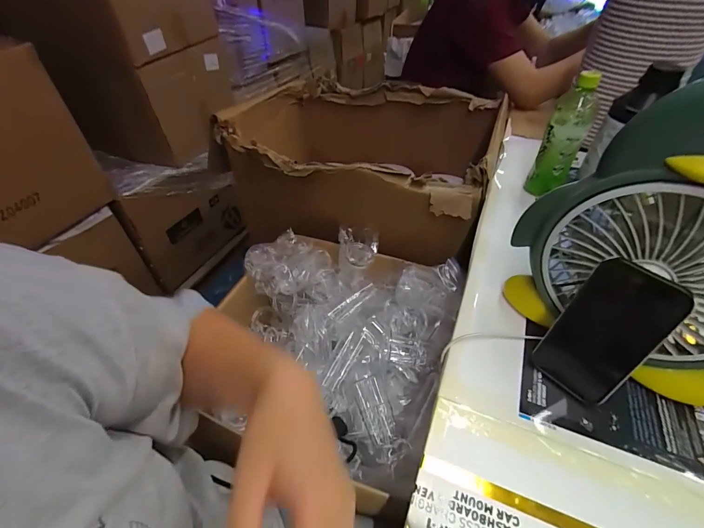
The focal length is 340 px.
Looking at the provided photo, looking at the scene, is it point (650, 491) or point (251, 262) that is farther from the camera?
point (251, 262)

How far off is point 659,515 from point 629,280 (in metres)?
0.204

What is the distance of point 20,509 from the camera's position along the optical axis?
14.9 cm

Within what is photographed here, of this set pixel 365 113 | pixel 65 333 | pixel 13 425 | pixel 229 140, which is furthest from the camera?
pixel 365 113

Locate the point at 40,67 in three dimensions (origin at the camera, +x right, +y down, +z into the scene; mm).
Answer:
(-714, -451, 788)

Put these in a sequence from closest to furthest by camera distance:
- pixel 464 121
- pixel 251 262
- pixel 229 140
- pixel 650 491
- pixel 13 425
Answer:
pixel 13 425
pixel 650 491
pixel 251 262
pixel 229 140
pixel 464 121

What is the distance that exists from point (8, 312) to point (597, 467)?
1.503 ft

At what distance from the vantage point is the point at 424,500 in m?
0.308

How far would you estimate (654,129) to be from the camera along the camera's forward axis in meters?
0.293

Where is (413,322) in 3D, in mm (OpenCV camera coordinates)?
(111, 107, 626)

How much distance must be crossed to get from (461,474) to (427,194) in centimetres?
46.1

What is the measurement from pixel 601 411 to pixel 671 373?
0.083 meters

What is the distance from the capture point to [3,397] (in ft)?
0.497

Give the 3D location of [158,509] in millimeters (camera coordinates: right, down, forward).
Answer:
(-127, 162, 226)

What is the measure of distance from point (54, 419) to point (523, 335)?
0.440 meters

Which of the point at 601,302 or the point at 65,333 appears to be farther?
the point at 601,302

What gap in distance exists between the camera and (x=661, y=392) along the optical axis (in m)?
0.366

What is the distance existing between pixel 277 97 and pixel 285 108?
0.059 metres

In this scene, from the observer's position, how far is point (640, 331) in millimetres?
322

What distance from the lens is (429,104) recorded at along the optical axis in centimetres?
91.2

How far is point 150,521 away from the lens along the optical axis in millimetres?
216

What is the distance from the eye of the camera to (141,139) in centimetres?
116.0

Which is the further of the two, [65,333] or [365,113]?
[365,113]
